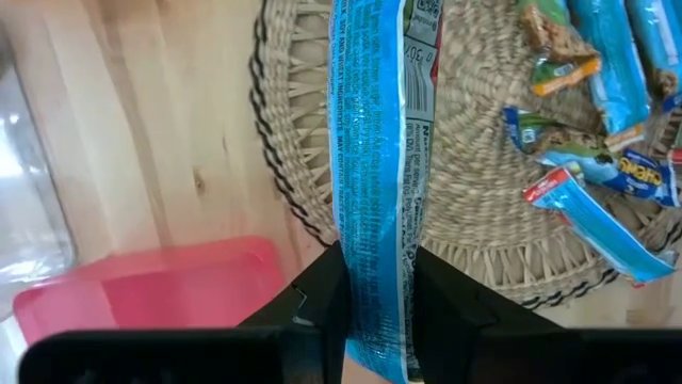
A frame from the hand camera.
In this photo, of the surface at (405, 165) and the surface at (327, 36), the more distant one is the surface at (327, 36).
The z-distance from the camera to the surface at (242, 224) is 29.2 cm.
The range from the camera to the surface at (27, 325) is 24.7 cm.
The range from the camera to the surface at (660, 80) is 23.4 cm.
